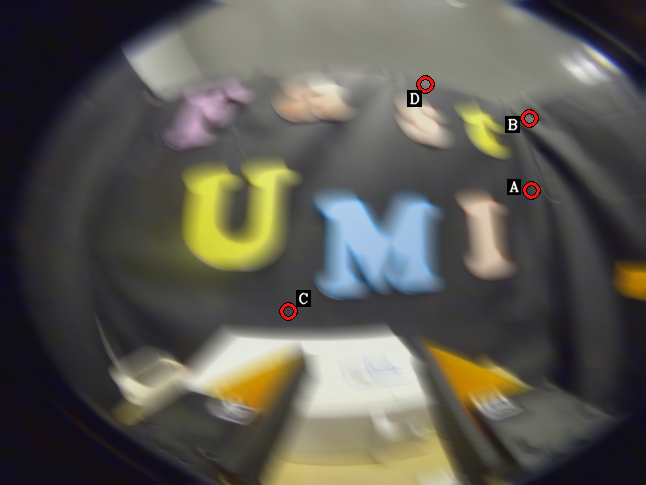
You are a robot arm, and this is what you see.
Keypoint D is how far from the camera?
28.1 in
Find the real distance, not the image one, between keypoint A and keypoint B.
20.3 in
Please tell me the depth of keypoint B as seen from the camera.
24.3 in
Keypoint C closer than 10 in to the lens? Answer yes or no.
no
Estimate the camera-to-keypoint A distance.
24.6 in
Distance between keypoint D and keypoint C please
45.9 in
